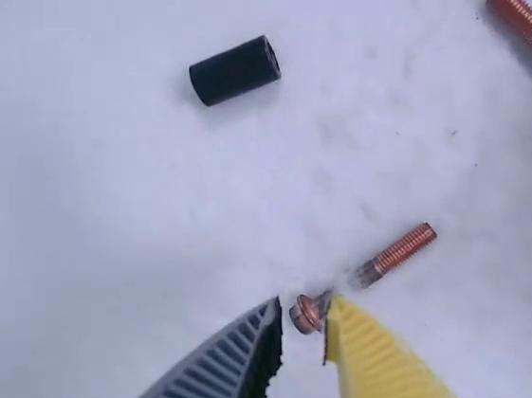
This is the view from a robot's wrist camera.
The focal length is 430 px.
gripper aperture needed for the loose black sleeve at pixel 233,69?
about 1.7cm
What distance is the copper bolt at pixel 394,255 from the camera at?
about 17.9cm
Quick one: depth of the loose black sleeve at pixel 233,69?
about 16.0cm
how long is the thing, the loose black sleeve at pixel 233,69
about 3.3cm
